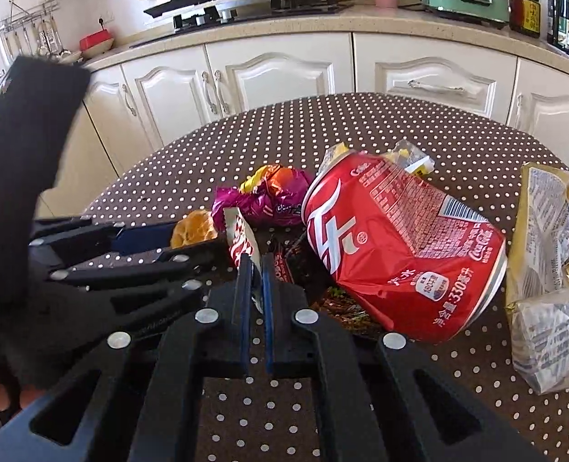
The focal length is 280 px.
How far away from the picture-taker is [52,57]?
1.05 meters

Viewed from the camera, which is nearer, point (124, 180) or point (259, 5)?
point (124, 180)

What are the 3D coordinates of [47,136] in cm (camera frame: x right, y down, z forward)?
(-6.4, -2.3, 5.3)

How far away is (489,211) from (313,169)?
157mm

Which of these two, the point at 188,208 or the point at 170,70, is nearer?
the point at 188,208

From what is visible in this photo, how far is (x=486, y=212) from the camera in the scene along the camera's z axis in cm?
18.2

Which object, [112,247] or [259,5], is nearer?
[112,247]

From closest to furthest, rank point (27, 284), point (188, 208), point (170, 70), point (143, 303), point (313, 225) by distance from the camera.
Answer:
1. point (27, 284)
2. point (143, 303)
3. point (313, 225)
4. point (188, 208)
5. point (170, 70)

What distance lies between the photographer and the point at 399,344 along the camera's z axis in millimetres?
70

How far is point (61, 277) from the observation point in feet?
0.28

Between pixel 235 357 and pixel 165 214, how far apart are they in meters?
0.18

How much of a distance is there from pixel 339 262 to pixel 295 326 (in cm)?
5.0

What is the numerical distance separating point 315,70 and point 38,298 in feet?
2.30

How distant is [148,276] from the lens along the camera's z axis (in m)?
0.11

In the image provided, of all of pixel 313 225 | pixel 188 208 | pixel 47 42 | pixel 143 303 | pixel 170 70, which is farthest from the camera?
pixel 47 42

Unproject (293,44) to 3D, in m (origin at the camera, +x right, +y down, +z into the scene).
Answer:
(0.032, -0.442, 0.567)

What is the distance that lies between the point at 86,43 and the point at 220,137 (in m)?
1.73

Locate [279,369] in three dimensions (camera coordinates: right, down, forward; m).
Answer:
(0.000, 0.038, 0.071)

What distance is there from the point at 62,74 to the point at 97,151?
1474mm

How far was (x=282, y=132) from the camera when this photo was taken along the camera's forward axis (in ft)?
0.97

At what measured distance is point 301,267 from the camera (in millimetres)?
154

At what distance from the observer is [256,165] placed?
10.14 inches

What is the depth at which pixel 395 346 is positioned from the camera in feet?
0.23
